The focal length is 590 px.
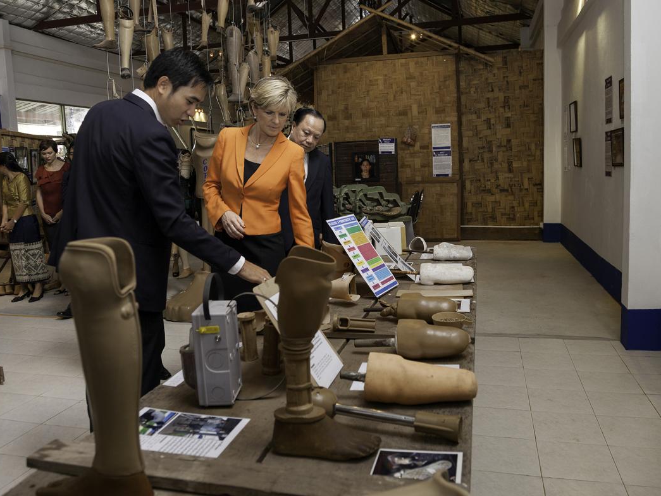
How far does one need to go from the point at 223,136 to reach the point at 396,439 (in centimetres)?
175

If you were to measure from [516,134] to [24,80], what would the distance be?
1029 cm

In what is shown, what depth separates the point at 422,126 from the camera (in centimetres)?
1050

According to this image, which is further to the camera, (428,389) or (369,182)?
(369,182)

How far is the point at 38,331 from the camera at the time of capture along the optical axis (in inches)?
218

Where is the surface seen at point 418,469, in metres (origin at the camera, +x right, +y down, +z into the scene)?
(0.17, 0.43, 1.14)

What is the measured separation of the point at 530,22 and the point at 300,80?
517 cm

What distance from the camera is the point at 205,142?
5.81m

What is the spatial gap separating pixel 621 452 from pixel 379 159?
810 centimetres

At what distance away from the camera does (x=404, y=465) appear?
1156 millimetres

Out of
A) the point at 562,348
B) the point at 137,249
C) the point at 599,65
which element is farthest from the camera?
the point at 599,65

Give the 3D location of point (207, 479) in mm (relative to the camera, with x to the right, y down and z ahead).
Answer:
(-220, 416, 1074)

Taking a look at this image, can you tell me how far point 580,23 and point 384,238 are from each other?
6.46 m

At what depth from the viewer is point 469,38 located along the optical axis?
623 inches

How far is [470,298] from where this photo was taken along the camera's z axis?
97.7 inches

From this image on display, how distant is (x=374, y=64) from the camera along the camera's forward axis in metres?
10.5

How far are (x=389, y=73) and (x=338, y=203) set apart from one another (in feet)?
10.8

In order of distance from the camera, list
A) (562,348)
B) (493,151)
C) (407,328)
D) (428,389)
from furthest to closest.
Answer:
(493,151)
(562,348)
(407,328)
(428,389)

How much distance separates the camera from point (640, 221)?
4223mm

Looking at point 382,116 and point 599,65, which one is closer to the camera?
point 599,65

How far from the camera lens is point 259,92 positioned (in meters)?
2.44

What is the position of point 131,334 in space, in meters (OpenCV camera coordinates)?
(-0.29, 0.13, 0.88)

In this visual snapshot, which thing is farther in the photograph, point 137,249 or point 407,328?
point 137,249
